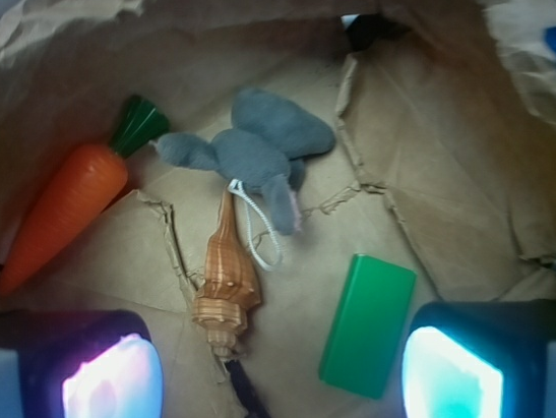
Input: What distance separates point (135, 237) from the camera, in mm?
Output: approx. 181 millimetres
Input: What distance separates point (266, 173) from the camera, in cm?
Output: approx. 14.7 centimetres
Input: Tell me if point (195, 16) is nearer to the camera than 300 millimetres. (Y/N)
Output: Y
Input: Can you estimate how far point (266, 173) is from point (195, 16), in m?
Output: approx. 0.079 metres
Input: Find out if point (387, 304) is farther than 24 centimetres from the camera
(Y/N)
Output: N
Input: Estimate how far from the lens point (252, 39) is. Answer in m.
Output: approx. 0.181 metres
